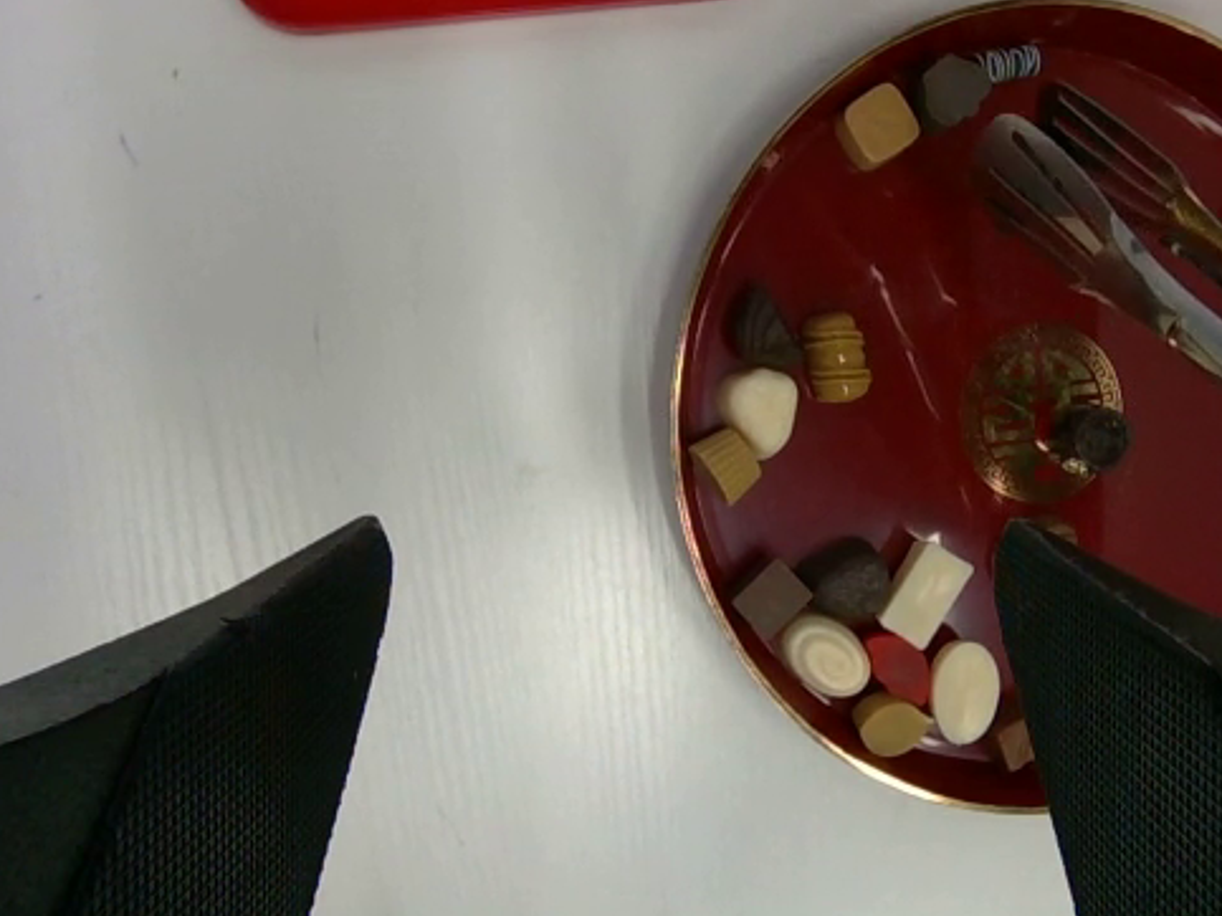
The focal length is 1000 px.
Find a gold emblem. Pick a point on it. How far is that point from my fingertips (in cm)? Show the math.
Where the fingertips would meet: at (690, 547), depth ≈ 14.9 cm
Gold emblem: at (1041, 370), depth ≈ 38.5 cm
Ahead = object depth - fingertip depth = 38.5 - 14.9 = 23.6 cm
Right of the fingertips ≈ 13.1 cm
Down from the fingertips ≈ -4.0 cm
Straight-line distance = √(ahead² + right² + down²) = √(23.6² + 13.1² + (-4.0)²) = 27.3 cm
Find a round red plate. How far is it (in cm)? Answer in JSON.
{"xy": [955, 304], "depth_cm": 37.6}
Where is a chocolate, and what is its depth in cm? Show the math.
Position in the image: (848, 578)
Edge pixels: (814, 602), (884, 561)
Apparent size = √((884 - 814)² + (602 - 561)²) = 81 px
Real size ≈ 2.9 cm
Depth = focal length × real size / apparent size = 1000 × 2.9 / 81 = 35.8 cm
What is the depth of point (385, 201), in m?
0.335
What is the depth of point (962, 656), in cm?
37.1
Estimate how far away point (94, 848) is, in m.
0.077
